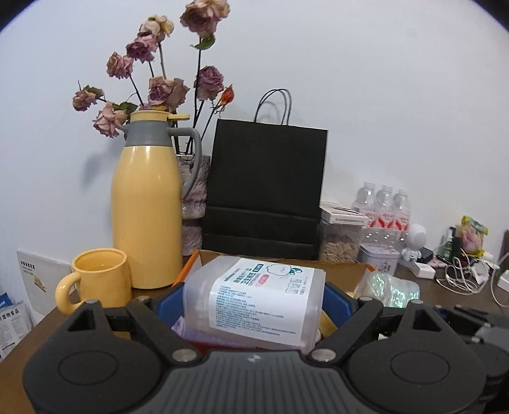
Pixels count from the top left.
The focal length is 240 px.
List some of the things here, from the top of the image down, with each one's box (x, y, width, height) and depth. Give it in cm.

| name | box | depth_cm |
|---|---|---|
| dried rose | [126, 34, 31, 28] | 30.6 |
| dried rose | [107, 52, 27, 27] | 35.8 |
| dried rose | [197, 66, 27, 35] | 37.9 |
| dried rose | [148, 76, 41, 36] | 36.8 |
| dried rose | [218, 85, 16, 21] | 35.8 |
| dried rose | [73, 90, 24, 21] | 37.8 |
| dried rose | [93, 102, 34, 36] | 35.4 |
| yellow thermos jug | [111, 110, 91, 179] | 35.2 |
| black paper bag | [203, 119, 124, 140] | 51.5 |
| clear plastic water bottle | [352, 181, 25, 46] | 60.1 |
| clear plastic water bottle | [375, 184, 20, 45] | 60.3 |
| clear plastic water bottle | [392, 188, 19, 44] | 60.1 |
| clear food jar | [319, 203, 50, 60] | 50.9 |
| yellow mug | [55, 248, 77, 66] | 28.1 |
| cardboard box | [175, 250, 200, 42] | 42.7 |

